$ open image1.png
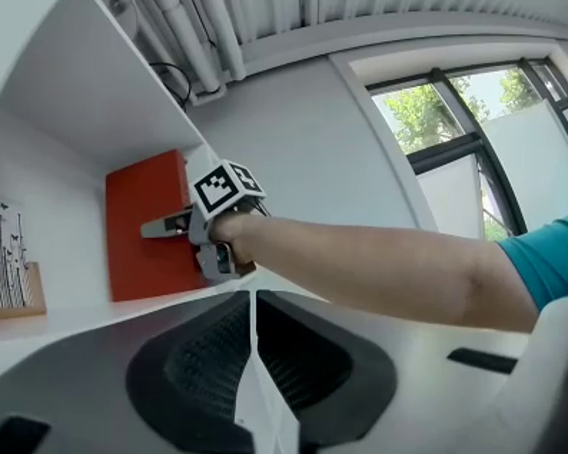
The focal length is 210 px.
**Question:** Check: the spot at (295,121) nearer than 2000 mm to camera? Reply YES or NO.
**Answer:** YES

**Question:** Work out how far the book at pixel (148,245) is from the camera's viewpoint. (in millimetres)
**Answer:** about 326 mm

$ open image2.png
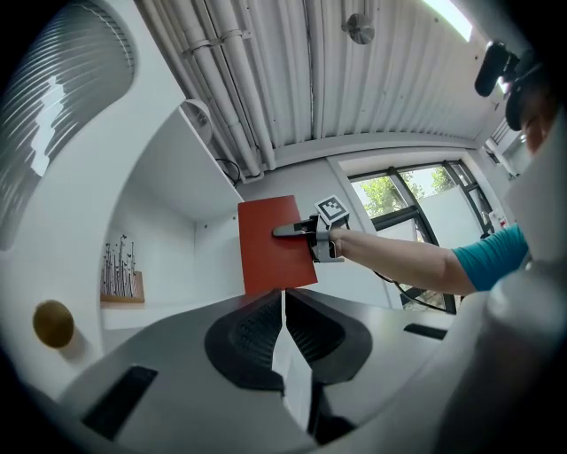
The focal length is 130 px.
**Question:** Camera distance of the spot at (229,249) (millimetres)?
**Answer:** about 451 mm

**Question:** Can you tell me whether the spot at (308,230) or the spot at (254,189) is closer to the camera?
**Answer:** the spot at (308,230)

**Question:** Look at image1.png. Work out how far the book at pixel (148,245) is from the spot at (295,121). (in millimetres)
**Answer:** about 1049 mm

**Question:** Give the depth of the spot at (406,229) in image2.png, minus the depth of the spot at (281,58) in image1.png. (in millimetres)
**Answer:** 237 mm

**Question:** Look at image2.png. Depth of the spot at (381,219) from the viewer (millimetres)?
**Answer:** about 1290 mm

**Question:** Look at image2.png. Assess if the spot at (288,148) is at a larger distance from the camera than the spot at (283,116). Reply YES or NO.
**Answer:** YES

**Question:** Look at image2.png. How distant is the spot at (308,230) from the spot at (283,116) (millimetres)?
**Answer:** about 1301 mm

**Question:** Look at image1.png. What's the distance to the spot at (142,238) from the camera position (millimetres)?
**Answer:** about 328 mm

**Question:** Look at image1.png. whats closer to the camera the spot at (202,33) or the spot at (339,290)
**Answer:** the spot at (339,290)

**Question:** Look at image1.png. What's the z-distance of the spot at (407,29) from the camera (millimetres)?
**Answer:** about 1049 mm

